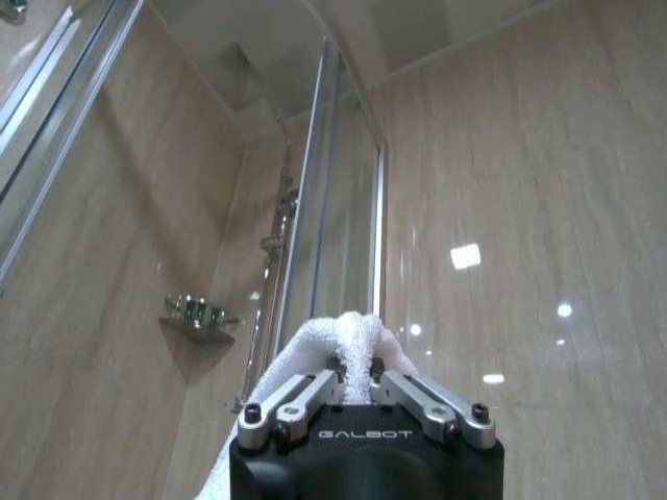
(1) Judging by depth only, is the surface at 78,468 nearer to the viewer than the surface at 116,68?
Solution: yes
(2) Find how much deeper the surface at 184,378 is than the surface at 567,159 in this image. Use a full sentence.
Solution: Along the viewing axis, the surface at 184,378 lies beyond the surface at 567,159 by 34.9cm.
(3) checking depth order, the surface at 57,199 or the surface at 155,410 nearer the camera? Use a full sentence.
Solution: In this photo, of the surface at 57,199 and the surface at 155,410, the one closer to the camera is the surface at 57,199.
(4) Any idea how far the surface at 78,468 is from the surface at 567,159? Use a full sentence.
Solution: In the real scene, the surface at 78,468 and the surface at 567,159 are separated by 176.7cm, point to point.
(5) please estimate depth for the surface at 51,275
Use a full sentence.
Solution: Seen from the camera, the surface at 51,275 lies at a depth of 109.3cm.
